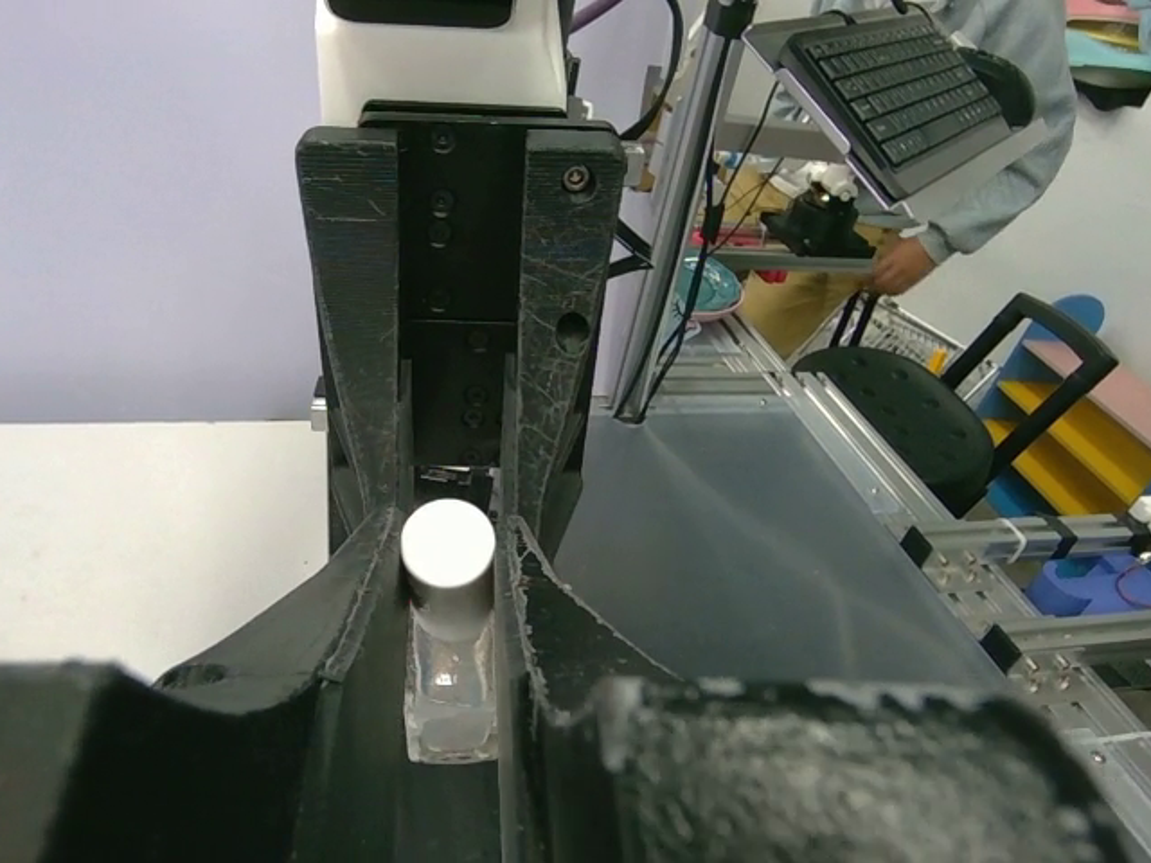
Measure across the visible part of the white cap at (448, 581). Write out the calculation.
Actual size: about 2.3 cm
Edge pixels: (448, 498), (448, 639)
Size in pixels = 639 - 498 = 141 px
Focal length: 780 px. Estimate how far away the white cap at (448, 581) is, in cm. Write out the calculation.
Distance from the camera = focal length * actual size / size in pixels = 780 * 2.3 / 141 = 12.7 cm
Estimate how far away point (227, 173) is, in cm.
68.8
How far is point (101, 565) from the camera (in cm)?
61.6
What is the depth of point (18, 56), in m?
0.608
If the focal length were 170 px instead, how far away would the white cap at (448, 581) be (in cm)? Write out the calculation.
Distance from the camera = focal length * actual size / size in pixels = 170 * 2.3 / 141 = 2.8 cm
